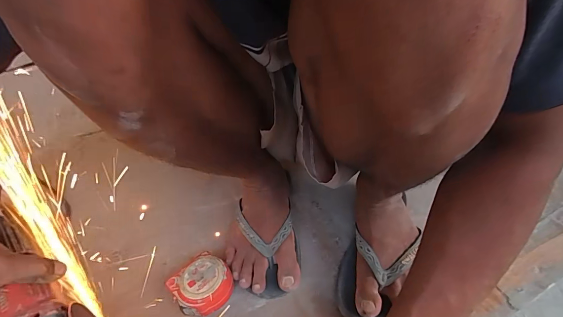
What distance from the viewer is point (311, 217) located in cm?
53.3

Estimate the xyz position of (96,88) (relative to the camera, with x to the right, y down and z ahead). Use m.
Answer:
(-0.111, -0.042, 0.198)

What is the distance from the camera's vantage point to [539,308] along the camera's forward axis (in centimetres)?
40.5

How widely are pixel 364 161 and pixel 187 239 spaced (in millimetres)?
359

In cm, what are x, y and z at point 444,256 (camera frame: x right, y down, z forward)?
(14.2, 8.5, 27.0)

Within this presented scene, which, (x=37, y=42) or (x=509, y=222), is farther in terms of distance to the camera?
(x=509, y=222)

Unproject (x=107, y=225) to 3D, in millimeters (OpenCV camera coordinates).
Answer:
(-290, 114, 547)

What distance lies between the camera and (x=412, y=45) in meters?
0.134

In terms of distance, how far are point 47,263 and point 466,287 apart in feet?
1.321

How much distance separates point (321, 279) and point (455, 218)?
0.241 m

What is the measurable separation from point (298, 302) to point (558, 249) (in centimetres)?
39.5

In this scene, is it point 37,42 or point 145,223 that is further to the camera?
point 145,223

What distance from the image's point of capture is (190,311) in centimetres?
41.8

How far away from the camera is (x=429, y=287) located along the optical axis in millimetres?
271

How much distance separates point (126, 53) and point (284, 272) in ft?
1.104

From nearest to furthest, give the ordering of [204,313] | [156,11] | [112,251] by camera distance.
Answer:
[156,11] → [204,313] → [112,251]

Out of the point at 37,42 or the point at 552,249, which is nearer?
the point at 37,42

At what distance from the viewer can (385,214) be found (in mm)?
435

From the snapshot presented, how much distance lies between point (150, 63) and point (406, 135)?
0.168 meters

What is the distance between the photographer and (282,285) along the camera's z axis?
0.425 m

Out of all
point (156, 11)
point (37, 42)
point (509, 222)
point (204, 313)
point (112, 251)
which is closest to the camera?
point (37, 42)

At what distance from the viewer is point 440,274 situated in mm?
268

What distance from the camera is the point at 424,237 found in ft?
0.993
